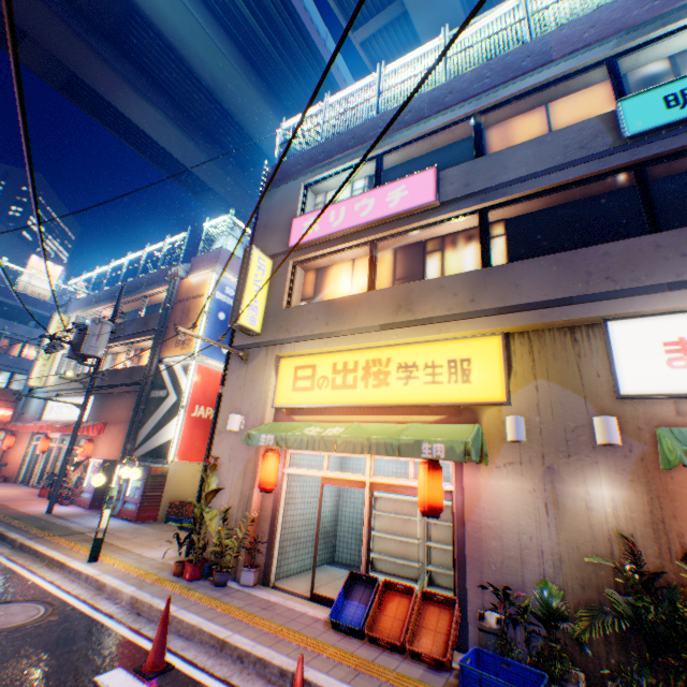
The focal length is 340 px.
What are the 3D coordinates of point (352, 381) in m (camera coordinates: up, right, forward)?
(-0.89, 0.21, 8.04)

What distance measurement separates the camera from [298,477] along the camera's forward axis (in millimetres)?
9156

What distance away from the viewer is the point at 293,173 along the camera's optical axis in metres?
11.9

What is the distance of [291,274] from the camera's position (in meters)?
10.4

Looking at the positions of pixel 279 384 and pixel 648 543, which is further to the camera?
pixel 279 384

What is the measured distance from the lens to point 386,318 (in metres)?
7.98

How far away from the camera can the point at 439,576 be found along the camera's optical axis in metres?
8.51

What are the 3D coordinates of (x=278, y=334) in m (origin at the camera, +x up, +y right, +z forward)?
(0.26, -1.83, 9.66)

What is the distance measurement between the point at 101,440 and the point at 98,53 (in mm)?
22305

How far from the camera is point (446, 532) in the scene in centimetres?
875

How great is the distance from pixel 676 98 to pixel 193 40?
23.0 metres

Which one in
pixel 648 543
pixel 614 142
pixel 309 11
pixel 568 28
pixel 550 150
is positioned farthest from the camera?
pixel 309 11

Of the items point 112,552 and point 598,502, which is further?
point 112,552

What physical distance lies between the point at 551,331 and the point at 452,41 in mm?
5358

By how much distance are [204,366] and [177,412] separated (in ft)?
7.73

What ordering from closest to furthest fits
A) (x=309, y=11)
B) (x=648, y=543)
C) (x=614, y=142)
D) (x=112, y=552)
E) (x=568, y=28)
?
(x=648, y=543)
(x=614, y=142)
(x=568, y=28)
(x=112, y=552)
(x=309, y=11)

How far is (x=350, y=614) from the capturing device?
605cm

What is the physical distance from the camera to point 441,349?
7176 millimetres

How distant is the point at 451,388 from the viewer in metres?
6.81

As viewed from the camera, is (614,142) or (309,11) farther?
(309,11)

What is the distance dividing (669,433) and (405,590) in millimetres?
4856

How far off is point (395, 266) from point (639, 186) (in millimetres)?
4991

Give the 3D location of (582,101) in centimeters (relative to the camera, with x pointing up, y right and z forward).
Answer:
(559, 551, 793)
